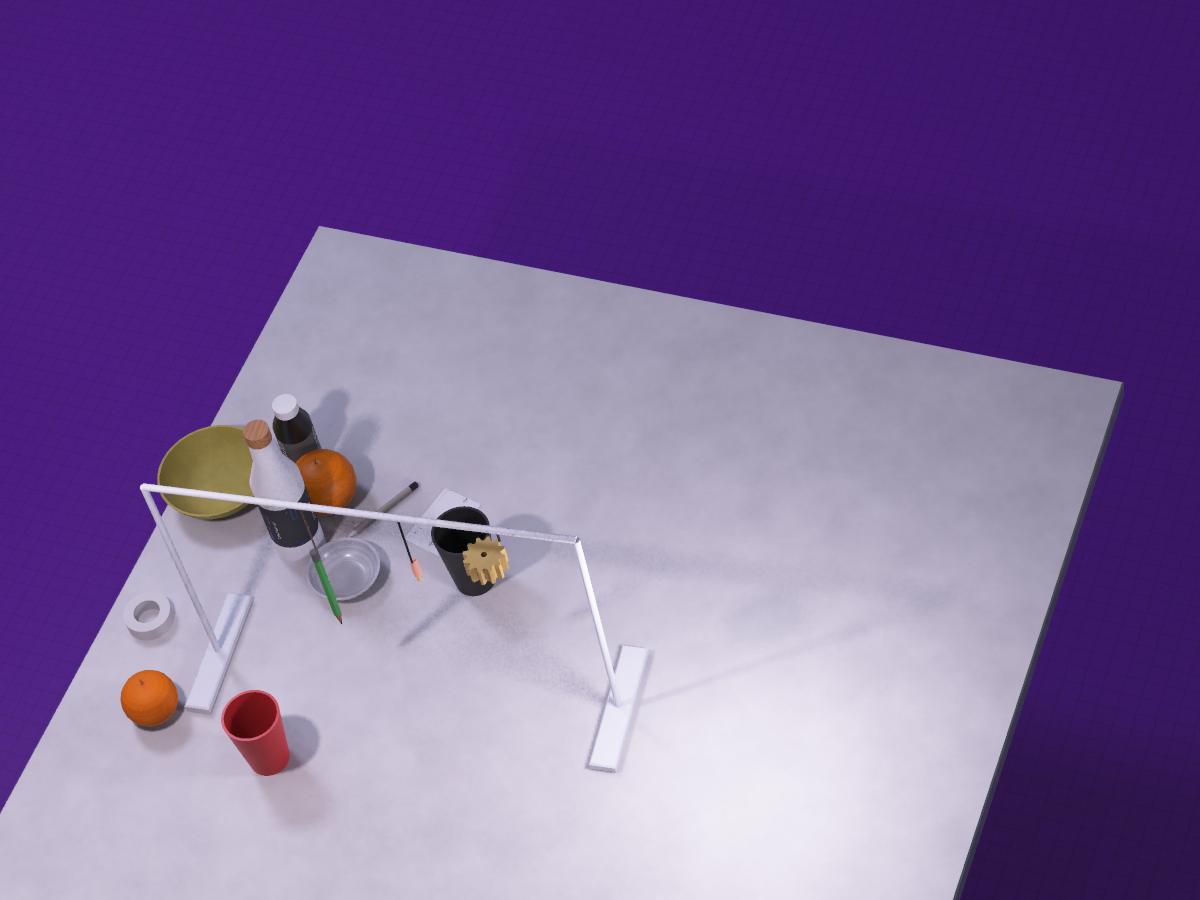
the pen at pixel column 385, row 508 depth from viewpoint - 3.40 m
the bowl at pixel column 208, row 470 to the bottle at pixel column 293, row 428 straight line - 0.16 m
the bottle at pixel column 293, row 428 camera distance - 3.38 m
